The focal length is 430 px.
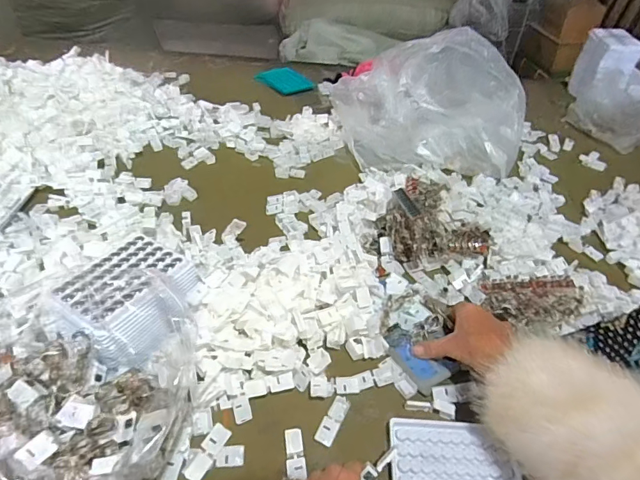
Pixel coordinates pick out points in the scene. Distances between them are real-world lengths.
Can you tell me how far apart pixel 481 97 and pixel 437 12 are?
180.1cm

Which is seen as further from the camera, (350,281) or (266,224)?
(266,224)

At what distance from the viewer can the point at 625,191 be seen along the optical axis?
839 millimetres

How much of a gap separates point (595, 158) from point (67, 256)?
3.336ft

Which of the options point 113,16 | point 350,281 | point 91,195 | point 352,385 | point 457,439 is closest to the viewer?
point 457,439

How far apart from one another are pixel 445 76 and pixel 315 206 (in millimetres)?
456

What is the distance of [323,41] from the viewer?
212.5cm

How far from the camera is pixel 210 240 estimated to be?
0.654m

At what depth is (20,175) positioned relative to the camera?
2.409ft

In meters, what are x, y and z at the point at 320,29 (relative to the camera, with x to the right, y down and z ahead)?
(0.004, -1.020, 2.147)

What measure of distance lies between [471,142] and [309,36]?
1570 millimetres

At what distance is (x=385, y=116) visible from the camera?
93.6 cm

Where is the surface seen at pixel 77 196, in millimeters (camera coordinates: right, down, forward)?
(-397, -70, 732)

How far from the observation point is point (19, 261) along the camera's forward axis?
1.983 ft

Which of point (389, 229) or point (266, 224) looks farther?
point (266, 224)

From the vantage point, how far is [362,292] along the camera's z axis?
555 millimetres

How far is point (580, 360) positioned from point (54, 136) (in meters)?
0.889

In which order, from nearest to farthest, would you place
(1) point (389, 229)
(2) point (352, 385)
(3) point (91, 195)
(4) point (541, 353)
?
(4) point (541, 353)
(2) point (352, 385)
(1) point (389, 229)
(3) point (91, 195)

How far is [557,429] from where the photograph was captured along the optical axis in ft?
1.138

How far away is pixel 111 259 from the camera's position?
512mm

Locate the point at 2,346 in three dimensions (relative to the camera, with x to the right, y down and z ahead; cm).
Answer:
(-36.6, 12.4, 51.3)

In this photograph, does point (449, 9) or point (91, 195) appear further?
point (449, 9)

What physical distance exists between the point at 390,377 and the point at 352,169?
465 millimetres
